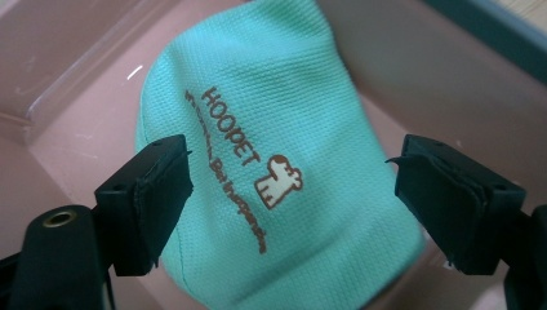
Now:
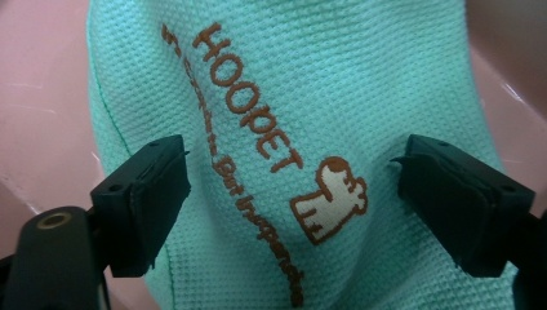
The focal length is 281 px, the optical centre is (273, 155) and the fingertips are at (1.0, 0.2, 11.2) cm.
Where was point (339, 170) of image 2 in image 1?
[281, 162]
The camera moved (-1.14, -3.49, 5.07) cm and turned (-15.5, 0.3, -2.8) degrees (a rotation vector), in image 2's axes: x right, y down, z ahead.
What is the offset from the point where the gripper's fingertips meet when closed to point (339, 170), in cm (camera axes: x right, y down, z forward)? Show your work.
Match in image 1: (281, 162)
Lens distortion: small
Corrected for the turn = (281, 162) rotated by (15.5, -0.3, 2.8) degrees = (281, 85)
Shift in y = 85 − 170 = -85 px
Pixels from centre = 85 − 155 = -70 px
Depth = (focal length × move down − pixels from centre × move ahead) / shift = (281 × (-3.49) − (-70) × 5.07) / (-85) = (-980.69 − (-354.9)) / (-85) = -625.79 / (-85) = 7.4 cm
Right of the camera = (x − centre x) × depth / focal length = (339 − 273) × 7.4 / 281 = 1.7 cm
Down from the camera = (y − centre y) × depth / focal length = (170 − 155) × 7.4 / 281 = 0.4 cm
Offset = (right, down, depth) − fingertips = (1.7, 0.4, 7.4) − (1.0, 0.2, 11.2) = (0.7, 0.2, -3.8) cm
Between the fingers? maybe
